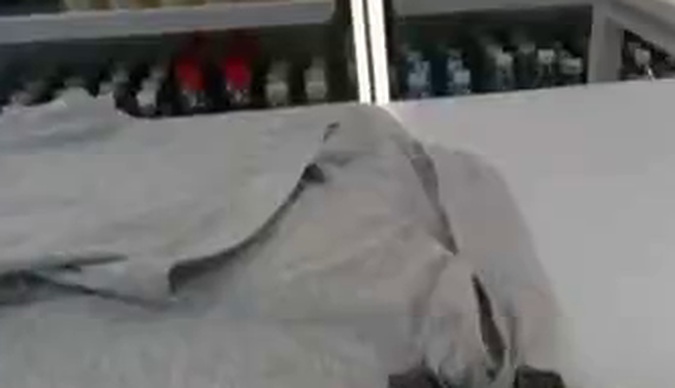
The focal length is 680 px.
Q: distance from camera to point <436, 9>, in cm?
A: Point <436, 9> sits about 114.9 centimetres away.
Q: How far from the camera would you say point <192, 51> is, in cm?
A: I'd say 121.6 centimetres.
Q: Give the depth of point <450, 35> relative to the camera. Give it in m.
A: Maybe 1.227 metres.
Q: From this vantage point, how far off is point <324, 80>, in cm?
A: 123.8 centimetres, roughly.
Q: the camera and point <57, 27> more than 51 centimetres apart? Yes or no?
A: yes
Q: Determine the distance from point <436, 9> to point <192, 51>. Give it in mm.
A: approx 417 millimetres
